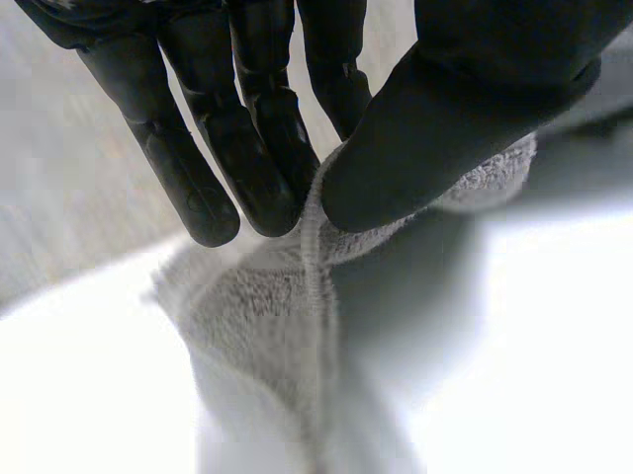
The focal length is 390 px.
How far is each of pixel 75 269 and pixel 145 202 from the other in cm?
14.1

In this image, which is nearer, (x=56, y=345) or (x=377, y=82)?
(x=56, y=345)

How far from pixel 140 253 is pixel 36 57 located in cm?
28.5

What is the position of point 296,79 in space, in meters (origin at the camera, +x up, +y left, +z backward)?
(0.247, 0.033, -0.592)

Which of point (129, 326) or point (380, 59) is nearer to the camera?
point (129, 326)

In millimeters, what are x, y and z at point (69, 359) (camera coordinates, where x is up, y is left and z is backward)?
(-128, 265, -411)

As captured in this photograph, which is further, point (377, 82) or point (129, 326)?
point (377, 82)

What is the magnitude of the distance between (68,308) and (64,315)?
0.070 feet

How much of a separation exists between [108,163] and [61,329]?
231 millimetres

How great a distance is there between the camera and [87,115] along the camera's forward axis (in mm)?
521

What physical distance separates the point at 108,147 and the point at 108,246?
0.14m

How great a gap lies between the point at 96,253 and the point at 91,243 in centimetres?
1.6

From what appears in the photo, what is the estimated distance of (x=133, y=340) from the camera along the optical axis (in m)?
0.41

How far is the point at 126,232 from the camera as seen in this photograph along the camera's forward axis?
57.4cm

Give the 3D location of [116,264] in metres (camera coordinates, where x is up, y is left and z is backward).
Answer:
(-0.036, 0.303, -0.581)

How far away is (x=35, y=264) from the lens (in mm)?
547

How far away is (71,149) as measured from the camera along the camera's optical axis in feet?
1.72

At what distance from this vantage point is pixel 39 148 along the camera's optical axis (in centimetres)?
51.3

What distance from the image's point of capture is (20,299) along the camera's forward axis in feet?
1.81

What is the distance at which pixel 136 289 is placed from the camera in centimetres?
53.7

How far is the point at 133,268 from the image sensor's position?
58.7 cm
